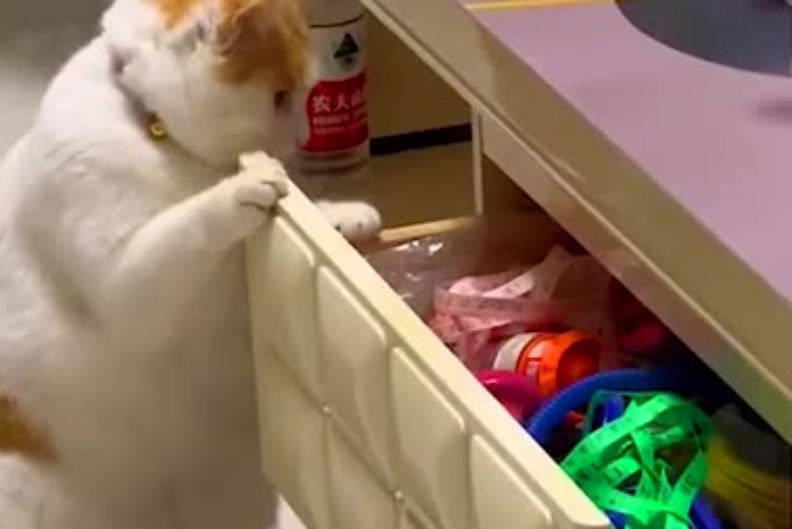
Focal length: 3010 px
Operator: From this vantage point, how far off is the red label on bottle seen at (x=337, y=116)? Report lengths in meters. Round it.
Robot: 2.86 meters
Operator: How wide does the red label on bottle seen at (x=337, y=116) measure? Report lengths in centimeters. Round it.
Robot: 6 centimeters
